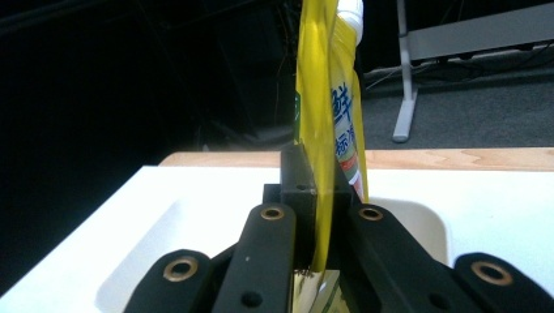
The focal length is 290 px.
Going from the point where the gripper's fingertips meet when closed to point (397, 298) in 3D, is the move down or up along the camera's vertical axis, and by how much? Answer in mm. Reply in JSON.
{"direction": "down", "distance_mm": 18}

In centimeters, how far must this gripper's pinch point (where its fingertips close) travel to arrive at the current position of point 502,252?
22.5

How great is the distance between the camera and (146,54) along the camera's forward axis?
1.214 meters

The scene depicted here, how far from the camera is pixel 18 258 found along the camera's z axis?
0.829m

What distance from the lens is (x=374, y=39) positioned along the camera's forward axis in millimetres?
1923

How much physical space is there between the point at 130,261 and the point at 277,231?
22.2 centimetres

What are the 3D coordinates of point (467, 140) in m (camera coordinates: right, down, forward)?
(0.865, -0.072, 1.280)

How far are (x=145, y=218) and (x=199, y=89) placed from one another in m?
1.065

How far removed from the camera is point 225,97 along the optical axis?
4.620ft

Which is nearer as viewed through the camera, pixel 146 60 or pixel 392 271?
pixel 392 271

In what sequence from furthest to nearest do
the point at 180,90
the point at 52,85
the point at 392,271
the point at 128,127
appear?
1. the point at 180,90
2. the point at 128,127
3. the point at 52,85
4. the point at 392,271

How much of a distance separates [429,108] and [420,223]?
1.593 m

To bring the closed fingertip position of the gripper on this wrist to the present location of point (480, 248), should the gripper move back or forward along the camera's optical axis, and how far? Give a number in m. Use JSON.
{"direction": "forward", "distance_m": 0.128}

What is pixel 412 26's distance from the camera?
5.091 ft

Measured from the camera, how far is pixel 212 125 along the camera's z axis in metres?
1.460

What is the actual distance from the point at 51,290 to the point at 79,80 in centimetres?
85.5

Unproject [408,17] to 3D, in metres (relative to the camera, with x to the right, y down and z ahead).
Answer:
(0.714, -0.753, 1.530)

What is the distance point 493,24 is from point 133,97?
1641 millimetres

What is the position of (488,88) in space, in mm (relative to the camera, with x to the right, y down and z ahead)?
(1160, -374, 1546)

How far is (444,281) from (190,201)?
10.27 inches

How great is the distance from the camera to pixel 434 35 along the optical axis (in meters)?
1.428

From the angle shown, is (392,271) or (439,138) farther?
(439,138)

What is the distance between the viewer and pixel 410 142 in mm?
1387

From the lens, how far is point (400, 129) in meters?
1.448

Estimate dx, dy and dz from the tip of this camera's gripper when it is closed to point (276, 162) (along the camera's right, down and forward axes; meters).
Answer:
(-0.009, 0.004, 0.352)

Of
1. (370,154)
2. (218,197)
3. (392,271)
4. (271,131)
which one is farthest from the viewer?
(271,131)
